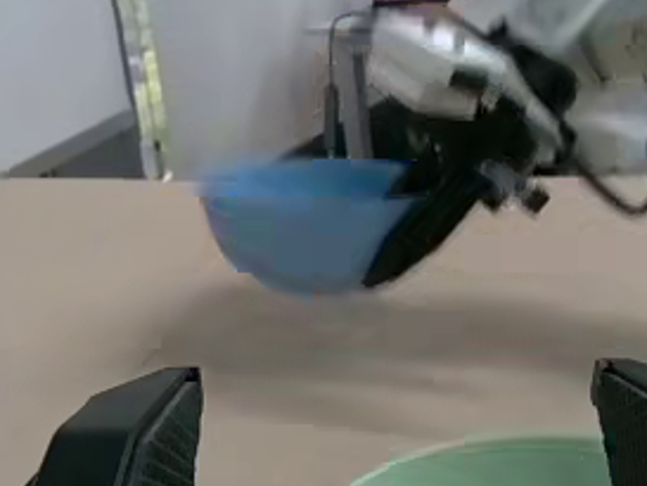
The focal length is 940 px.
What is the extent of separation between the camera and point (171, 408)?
0.281ft

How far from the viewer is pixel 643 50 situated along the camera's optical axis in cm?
43.2

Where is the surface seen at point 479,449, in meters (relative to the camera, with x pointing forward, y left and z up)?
(0.316, -0.054, -0.071)

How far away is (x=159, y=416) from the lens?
82 mm

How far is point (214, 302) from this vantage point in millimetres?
588

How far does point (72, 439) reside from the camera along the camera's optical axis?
0.076m

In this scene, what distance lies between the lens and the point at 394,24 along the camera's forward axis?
43.6cm

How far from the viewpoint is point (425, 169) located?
48.4 cm

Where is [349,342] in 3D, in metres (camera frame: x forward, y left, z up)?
(0.512, -0.015, -0.055)

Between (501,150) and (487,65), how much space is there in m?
0.043

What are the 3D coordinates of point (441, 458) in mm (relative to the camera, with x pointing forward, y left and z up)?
(317, -41, -74)

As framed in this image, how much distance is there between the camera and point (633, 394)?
3.66 inches

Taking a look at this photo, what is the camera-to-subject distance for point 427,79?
16.87 inches

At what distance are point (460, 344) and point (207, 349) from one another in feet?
0.470
